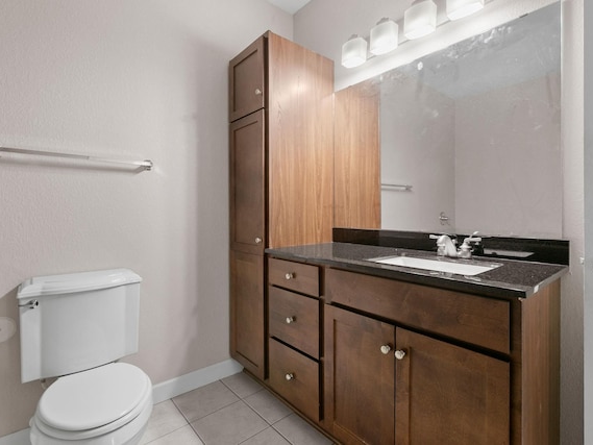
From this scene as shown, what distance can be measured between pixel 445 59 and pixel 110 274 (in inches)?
76.6

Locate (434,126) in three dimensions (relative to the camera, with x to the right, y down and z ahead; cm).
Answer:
(71, -50, 160)

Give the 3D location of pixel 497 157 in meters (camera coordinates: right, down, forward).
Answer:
(0.89, -0.28, 1.35)

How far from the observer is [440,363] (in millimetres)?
973

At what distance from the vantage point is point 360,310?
1.23 meters

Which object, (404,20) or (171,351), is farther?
(171,351)

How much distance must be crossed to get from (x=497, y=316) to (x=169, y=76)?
1977mm

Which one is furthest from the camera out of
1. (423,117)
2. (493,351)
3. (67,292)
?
(423,117)

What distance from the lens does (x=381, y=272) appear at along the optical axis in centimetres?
112

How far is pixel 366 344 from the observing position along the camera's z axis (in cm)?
120

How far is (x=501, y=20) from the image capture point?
1328mm

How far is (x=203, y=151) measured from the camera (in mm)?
1980

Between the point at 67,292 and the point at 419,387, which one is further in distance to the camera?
the point at 67,292

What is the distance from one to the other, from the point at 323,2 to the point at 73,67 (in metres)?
1.57

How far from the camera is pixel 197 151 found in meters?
1.96

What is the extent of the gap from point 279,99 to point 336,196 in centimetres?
70

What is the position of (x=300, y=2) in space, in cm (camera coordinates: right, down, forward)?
(3, -156, 222)

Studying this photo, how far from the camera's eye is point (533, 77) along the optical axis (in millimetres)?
1243

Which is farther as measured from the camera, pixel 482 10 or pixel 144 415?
pixel 482 10

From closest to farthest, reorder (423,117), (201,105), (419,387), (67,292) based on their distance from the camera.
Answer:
(419,387)
(67,292)
(423,117)
(201,105)

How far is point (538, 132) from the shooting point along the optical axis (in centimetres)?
123

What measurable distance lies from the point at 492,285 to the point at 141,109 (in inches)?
72.8

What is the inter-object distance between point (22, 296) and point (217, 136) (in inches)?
50.2
